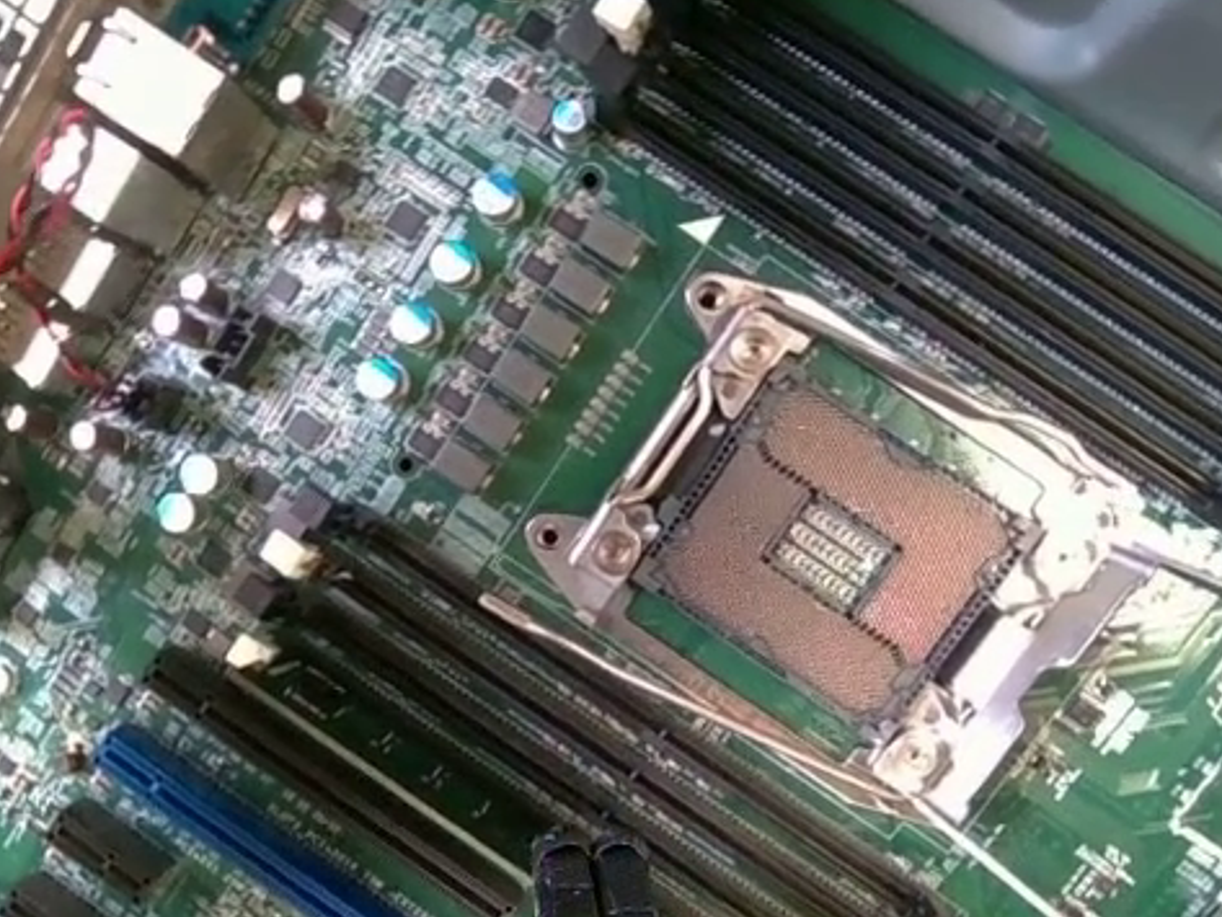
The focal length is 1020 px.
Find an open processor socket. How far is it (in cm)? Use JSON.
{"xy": [828, 538], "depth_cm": 19.7}
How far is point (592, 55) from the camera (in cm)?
18.9
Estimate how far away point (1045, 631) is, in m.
0.186
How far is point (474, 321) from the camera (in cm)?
20.2
